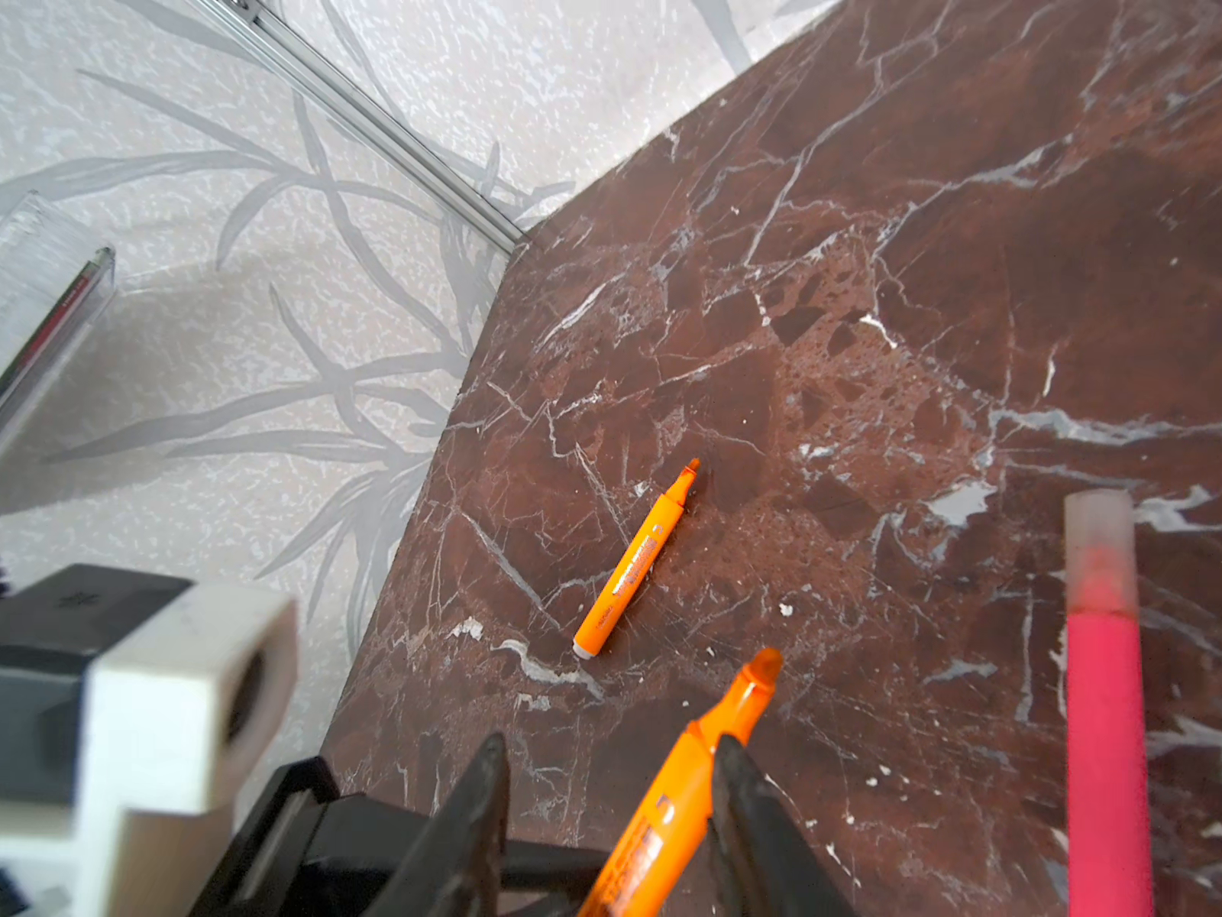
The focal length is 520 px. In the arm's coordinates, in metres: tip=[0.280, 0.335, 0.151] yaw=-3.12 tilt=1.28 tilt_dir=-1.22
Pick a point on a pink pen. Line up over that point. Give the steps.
Pink pen: at (1107, 704)
Going straight down, the gripper lands at: (900, 816)
Gap right in the image ≈ 0.065 m
Gap up in the image ≈ 0.019 m
Image right, in the arm's axes = (cos(yaw), sin(yaw)) = (cos(-3.12), sin(-3.12)) = (-1.000, -0.022)
Image up, in the arm's axes = (-sin(yaw), cos(yaw)) = (0.022, -1.000)
Move = gap right × image right + gap up × image up = 0.065 × (-1.000, -0.022) + 0.019 × (0.022, -1.000) = (-0.065, -0.020) m
Target = tip + move = (0.280, 0.335) + (-0.065, -0.020) = (0.215, 0.315) m
Distance to move = √((-0.065)² + (-0.020)²) = 0.068 m
Lined up before moving (within 0.02 m)? 0.068 ≥ 0.02, so no
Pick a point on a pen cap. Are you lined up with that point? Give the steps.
Pen cap: at (1097, 510)
Going straight down, the gripper lands at: (900, 816)
Gap right in the image ≈ 0.086 m
Gap up in the image ≈ 0.066 m
Image right, in the arm's axes = (cos(yaw), sin(yaw)) = (cos(-3.12), sin(-3.12)) = (-1.000, -0.022)
Image up, in the arm's axes = (-sin(yaw), cos(yaw)) = (0.022, -1.000)
Move = gap right × image right + gap up × image up = 0.086 × (-1.000, -0.022) + 0.066 × (0.022, -1.000) = (-0.085, -0.068) m
Target = tip + move = (0.280, 0.335) + (-0.085, -0.068) = (0.195, 0.267) m
Distance to move = √((-0.085)² + (-0.068)²) = 0.109 m
Lined up (within 0.02 m)? 0.109 ≥ 0.02, so no
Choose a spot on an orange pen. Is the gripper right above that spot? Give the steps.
Orange pen: at (598, 625)
Going straight down, the gripper lands at: (900, 816)
Gap right in the image ≈ -0.125 m
Gap up in the image ≈ 0.093 m
Image right, in the arm's axes = (cos(yaw), sin(yaw)) = (cos(-3.12), sin(-3.12)) = (-1.000, -0.022)
Image up, in the arm's axes = (-sin(yaw), cos(yaw)) = (0.022, -1.000)
Move = gap right × image right + gap up × image up = -0.125 × (-1.000, -0.022) + 0.093 × (0.022, -1.000) = (0.127, -0.090) m
Target = tip + move = (0.280, 0.335) + (0.127, -0.090) = (0.407, 0.245) m
Distance to move = √(0.127² + (-0.090)²) = 0.156 m
Lined up (within 0.02 m)? 0.156 ≥ 0.02, so no
